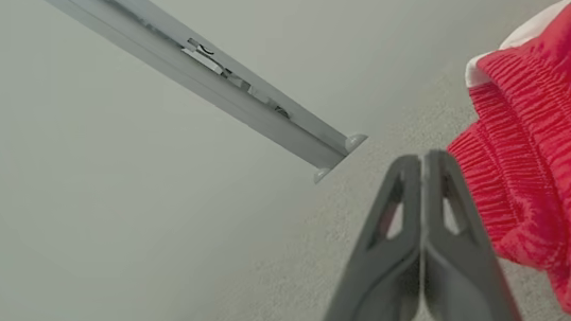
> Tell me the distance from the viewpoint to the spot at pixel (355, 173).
The spot at pixel (355, 173) sits 43.1 cm from the camera.
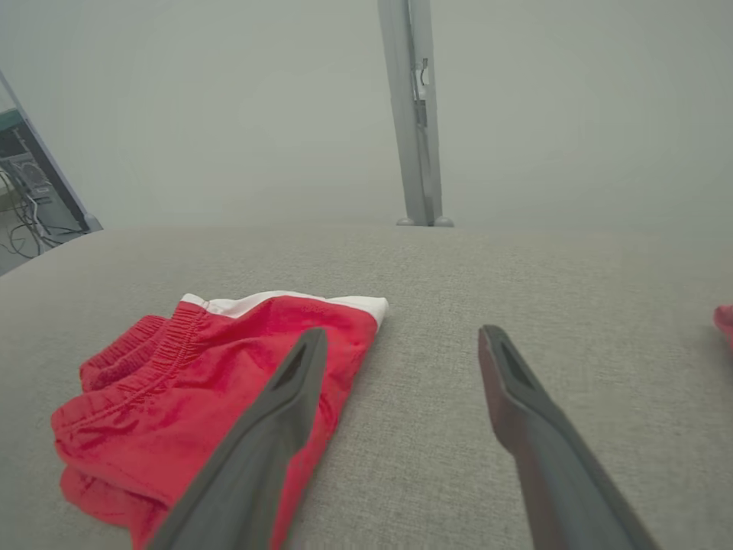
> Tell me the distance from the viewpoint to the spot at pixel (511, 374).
The spot at pixel (511, 374) sits 8.7 cm from the camera.
